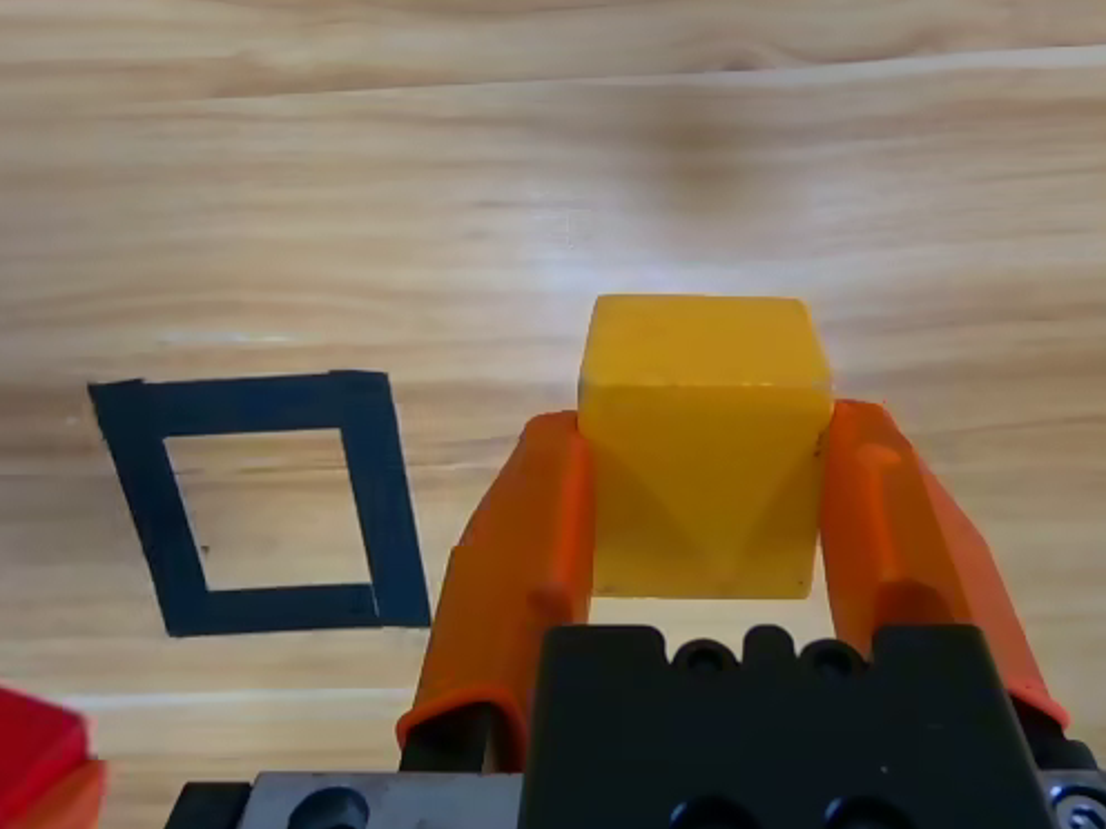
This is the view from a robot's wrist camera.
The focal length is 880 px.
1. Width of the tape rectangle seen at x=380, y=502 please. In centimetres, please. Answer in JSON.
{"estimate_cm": 10}
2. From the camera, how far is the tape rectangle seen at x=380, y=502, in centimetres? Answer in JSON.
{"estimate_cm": 30}
